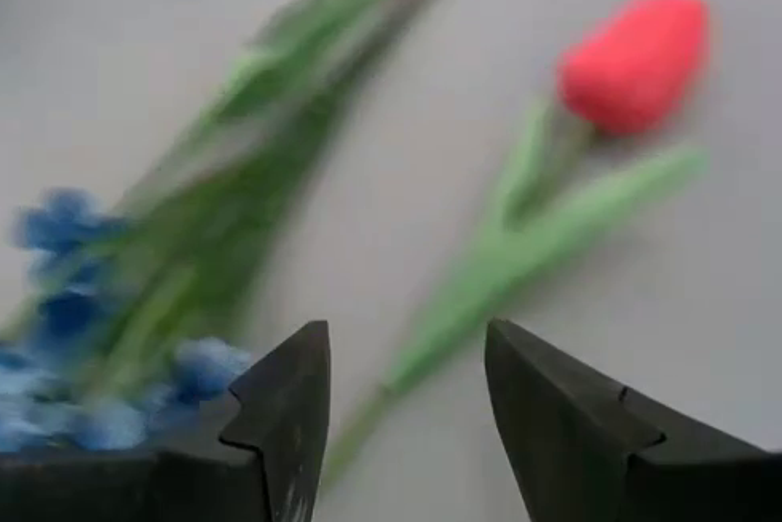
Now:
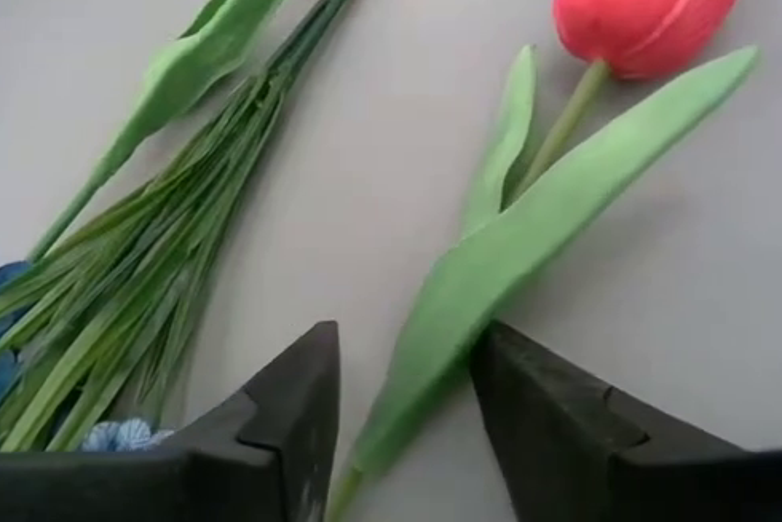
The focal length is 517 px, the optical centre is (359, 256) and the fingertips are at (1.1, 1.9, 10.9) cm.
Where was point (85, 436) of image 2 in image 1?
[181, 349]
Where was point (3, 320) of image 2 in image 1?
[110, 257]
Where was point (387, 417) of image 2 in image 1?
[407, 358]
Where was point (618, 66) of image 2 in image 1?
[602, 127]
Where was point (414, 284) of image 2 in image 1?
[431, 273]
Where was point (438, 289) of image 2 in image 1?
[450, 282]
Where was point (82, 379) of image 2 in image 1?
[177, 308]
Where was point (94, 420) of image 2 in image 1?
[188, 339]
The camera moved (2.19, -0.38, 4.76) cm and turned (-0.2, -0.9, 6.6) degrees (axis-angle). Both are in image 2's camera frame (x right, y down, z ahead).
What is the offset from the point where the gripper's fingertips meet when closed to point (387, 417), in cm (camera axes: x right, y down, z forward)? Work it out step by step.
In image 1: (407, 358)
Lens distortion: small
Without the rotation = (407, 358) rotated by (0.2, 0.9, -6.6) degrees = (426, 350)
Parallax in y = 350 - 417 = -67 px
Pixels from centre = 350 - 256 = 94 px
Depth = (focal length * move down - pixels from centre * move ahead) / parallax = (517 * (-0.38) - 94 * 4.76) / (-67) = (-196.46 - 447.44) / (-67) = -643.9 / (-67) = 9.6 cm
Right of the camera = (x - centre x) * depth / focal length = (387 - 359) * 9.6 / 517 = 0.5 cm
Down from the camera = (y - centre y) * depth / focal length = (417 - 256) * 9.6 / 517 = 3.0 cm
From the fingertips = (right, down, depth) - fingertips = (0.5, 3.0, 9.6) - (1.1, 1.9, 10.9) = (-0.6, 1.1, -1.3) cm
Between the fingers? yes
